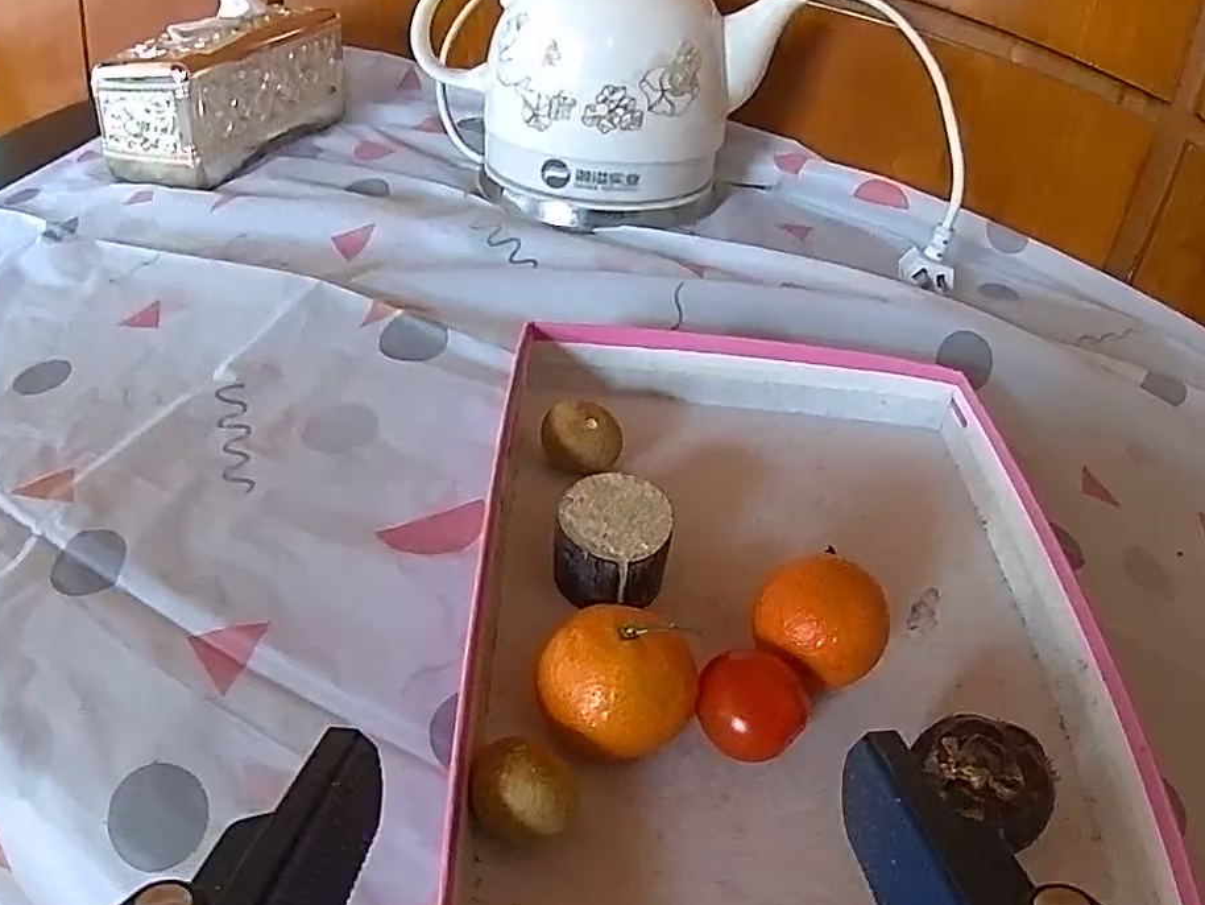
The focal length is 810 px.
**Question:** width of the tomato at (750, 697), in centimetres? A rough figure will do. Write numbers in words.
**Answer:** three centimetres

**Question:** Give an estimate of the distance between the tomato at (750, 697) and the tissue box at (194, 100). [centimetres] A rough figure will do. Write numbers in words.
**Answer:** fifty centimetres

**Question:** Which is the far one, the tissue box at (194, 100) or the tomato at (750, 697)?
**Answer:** the tissue box

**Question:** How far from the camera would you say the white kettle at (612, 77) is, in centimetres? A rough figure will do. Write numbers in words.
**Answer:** thirty-nine centimetres

